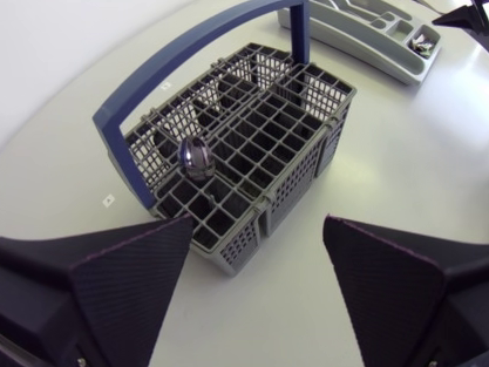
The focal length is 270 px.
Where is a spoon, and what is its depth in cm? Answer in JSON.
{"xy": [196, 156], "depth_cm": 20.1}
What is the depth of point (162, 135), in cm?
23.8
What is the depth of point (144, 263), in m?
0.069
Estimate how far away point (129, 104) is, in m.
0.134
